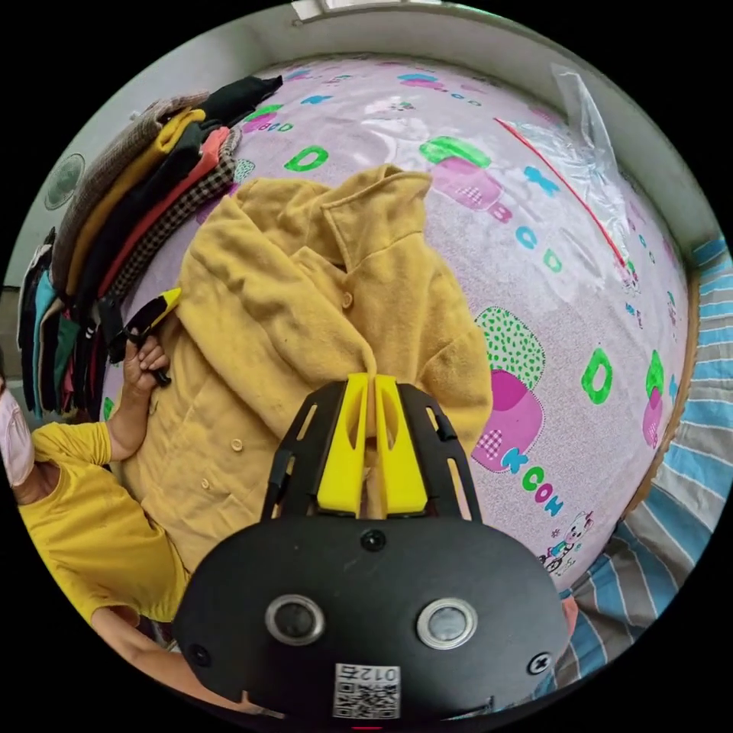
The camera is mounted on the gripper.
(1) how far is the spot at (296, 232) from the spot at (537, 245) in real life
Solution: 40.0 cm
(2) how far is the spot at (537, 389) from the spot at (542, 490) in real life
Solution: 18.3 cm
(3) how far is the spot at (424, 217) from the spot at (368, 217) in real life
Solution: 7.7 cm
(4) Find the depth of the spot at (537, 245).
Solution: 25.8 cm
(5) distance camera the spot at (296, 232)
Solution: 27.4 cm
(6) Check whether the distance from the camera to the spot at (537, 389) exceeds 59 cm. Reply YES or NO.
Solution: NO
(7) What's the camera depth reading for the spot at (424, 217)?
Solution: 24.0 cm
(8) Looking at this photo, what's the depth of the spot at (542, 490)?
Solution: 25.9 cm
